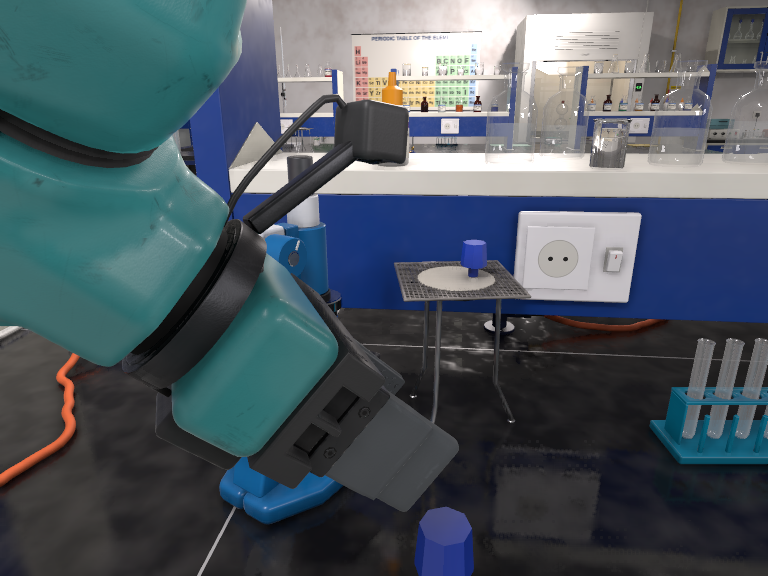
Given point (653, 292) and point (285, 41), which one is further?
point (285, 41)

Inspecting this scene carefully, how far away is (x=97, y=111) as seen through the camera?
0.121 m

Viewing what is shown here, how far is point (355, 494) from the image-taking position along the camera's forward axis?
55.8 cm

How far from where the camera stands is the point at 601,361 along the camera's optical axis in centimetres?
83.8

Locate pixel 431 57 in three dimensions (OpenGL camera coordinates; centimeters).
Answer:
(55.7, 270.4, -615.9)

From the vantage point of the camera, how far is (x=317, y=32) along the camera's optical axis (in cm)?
621.3

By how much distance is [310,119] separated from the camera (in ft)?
14.977

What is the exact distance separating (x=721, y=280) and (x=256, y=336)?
699 mm

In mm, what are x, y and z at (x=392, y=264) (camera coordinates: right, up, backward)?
(12, 32, -721)

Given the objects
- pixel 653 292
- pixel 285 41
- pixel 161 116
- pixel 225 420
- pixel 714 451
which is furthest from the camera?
pixel 285 41

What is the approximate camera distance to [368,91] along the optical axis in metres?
6.364

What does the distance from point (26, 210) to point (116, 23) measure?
0.057 metres

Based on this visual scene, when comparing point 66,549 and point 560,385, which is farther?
point 560,385

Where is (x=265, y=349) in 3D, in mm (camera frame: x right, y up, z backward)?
(-38, -20, -166)

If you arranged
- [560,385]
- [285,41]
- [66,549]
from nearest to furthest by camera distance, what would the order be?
[66,549] → [560,385] → [285,41]

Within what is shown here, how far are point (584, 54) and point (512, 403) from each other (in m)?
5.481

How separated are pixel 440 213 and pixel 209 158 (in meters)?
0.315

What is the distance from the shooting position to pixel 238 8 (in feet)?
0.424

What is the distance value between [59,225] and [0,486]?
1.923 feet

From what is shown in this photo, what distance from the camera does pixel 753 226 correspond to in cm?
65.1

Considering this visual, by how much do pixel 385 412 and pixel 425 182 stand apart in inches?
20.17

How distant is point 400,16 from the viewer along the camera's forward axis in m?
6.055

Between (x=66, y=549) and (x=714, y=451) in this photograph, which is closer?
(x=66, y=549)
